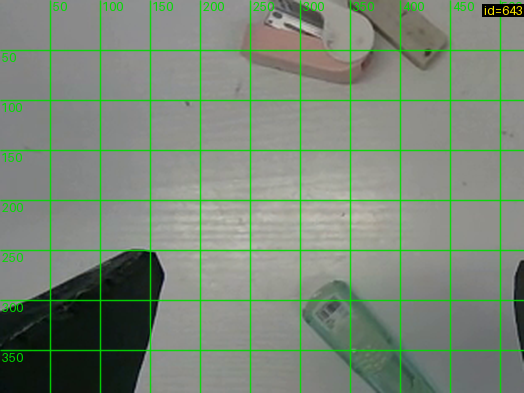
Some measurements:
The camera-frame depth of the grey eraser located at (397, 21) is thirty-three centimetres.
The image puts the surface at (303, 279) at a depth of thirty-four centimetres.
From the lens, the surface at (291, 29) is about thirty-three centimetres away.
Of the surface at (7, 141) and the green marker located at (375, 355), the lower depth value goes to the green marker located at (375, 355).
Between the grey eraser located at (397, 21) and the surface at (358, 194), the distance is nine centimetres.
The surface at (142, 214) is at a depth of thirty-six centimetres.
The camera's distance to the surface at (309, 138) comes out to thirty-five centimetres.
